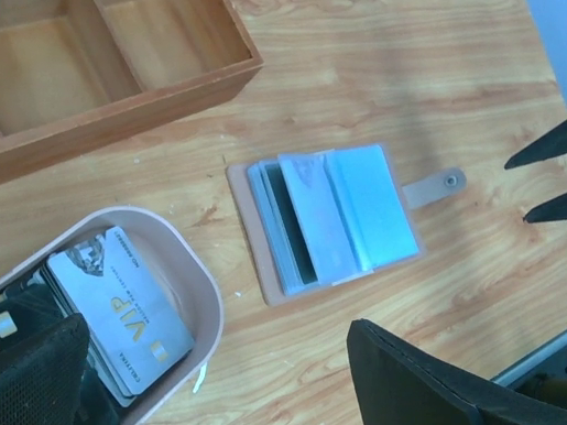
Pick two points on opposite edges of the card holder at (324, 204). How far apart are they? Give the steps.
Physical size ~ 9.9 cm
Edge pixels: (338, 149), (374, 271)
Size in the image = sqrt((374 - 338)**2 + (271 - 149)**2) = 127 px
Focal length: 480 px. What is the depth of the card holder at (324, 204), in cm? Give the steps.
Distance from the camera = focal length * physical size / size in the image = 480 * 9.9 / 127 = 37.4 cm
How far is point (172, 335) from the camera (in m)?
0.278
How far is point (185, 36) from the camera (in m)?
0.342
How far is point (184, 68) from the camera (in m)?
0.338
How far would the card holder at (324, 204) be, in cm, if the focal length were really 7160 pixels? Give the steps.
Distance from the camera = focal length * physical size / size in the image = 7160 * 9.9 / 127 = 558.1 cm
